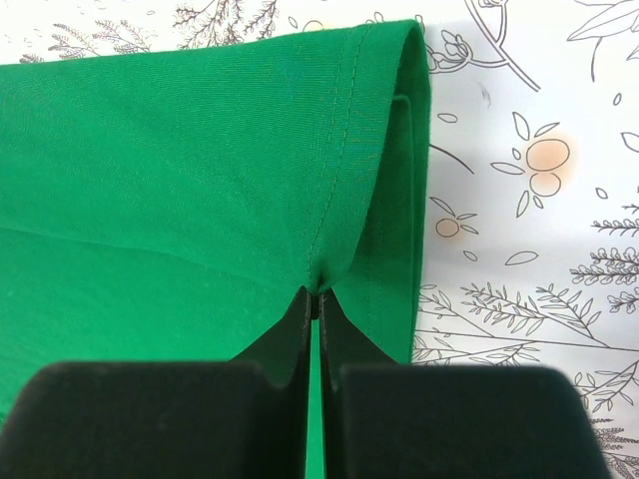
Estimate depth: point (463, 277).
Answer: Approximately 160 mm.
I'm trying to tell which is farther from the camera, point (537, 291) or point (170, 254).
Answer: Point (170, 254).
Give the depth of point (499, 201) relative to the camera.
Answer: Approximately 143 mm.
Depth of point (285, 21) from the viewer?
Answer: Approximately 149 mm.
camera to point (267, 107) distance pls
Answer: Approximately 154 mm.
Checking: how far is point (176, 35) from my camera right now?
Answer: Approximately 168 mm.
